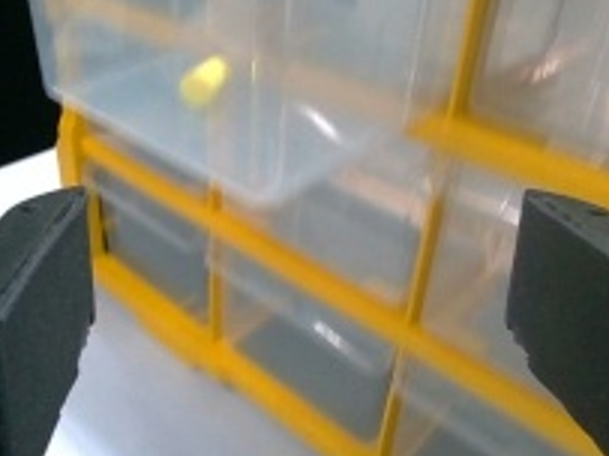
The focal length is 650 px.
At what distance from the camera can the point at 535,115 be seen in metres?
0.217

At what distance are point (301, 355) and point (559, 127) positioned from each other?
0.188m

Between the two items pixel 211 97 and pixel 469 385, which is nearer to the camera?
pixel 211 97

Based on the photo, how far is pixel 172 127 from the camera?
0.191 m

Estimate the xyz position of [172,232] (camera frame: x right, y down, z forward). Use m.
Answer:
(-0.076, 0.003, 0.368)

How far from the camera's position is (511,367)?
0.854 ft

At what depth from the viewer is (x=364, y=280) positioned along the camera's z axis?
298 millimetres

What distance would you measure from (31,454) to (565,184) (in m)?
0.183

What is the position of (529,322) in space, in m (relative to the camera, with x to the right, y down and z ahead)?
(0.034, 0.014, 0.103)

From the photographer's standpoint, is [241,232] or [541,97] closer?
[541,97]

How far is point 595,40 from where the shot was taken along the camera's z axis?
19.6cm

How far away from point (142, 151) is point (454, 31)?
0.726 ft

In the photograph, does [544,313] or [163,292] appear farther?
[163,292]

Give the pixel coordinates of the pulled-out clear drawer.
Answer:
(238, 7)

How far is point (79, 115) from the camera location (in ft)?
1.316

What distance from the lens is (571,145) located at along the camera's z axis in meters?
0.213

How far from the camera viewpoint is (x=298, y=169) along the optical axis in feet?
0.604

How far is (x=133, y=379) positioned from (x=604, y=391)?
0.353 metres
